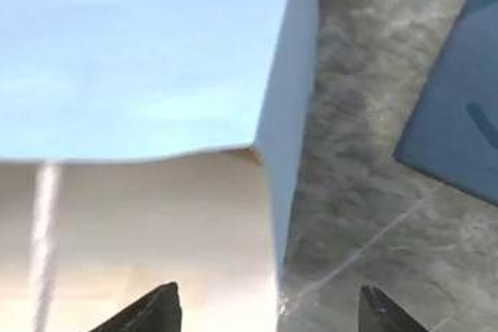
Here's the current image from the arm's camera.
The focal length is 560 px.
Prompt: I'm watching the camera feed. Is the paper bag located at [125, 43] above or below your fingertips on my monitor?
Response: above

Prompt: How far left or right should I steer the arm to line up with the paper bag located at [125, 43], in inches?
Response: left 2.1 in

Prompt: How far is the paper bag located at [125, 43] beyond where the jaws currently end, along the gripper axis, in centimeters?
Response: roughly 9.9 cm

